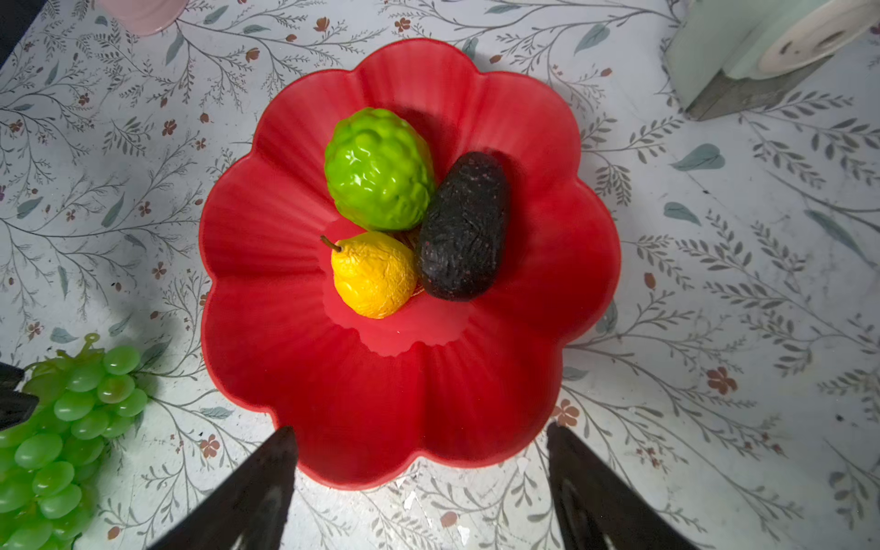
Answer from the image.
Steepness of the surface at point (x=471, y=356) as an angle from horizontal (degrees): 34
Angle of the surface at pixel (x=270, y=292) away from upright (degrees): 44
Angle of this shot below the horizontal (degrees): 76
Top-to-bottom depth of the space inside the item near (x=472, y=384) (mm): 48
